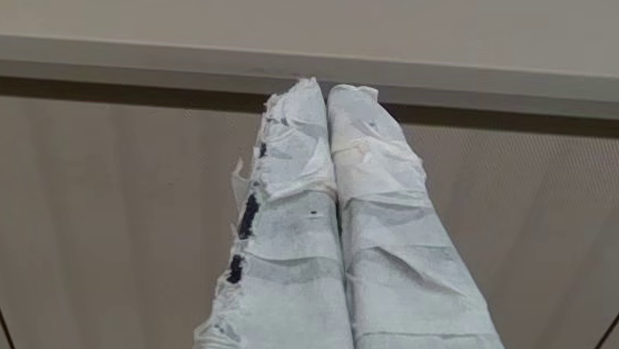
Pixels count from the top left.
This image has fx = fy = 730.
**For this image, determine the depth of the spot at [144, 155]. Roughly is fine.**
38 centimetres

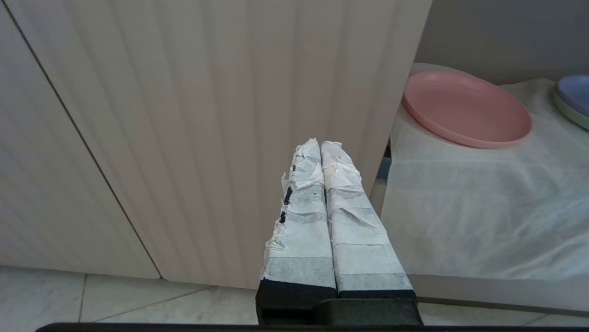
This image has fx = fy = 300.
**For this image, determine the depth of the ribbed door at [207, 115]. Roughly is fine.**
36 centimetres

